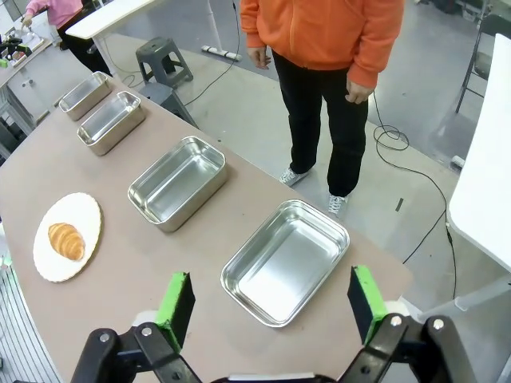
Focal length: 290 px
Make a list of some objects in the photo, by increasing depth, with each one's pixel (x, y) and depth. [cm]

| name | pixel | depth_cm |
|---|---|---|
| white table | [480, 204] | 45.5 |
| silver metal tray | [285, 262] | 46.8 |
| croissant | [64, 238] | 51.0 |
| white round plate | [81, 211] | 58.6 |
| silver metal tray | [180, 181] | 59.0 |
| silver metal tray | [103, 130] | 72.6 |
| silver metal tray | [76, 104] | 75.8 |
| white table | [96, 26] | 117.8 |
| gray plastic stool | [160, 94] | 154.1 |
| gray plastic stool | [156, 52] | 183.3 |

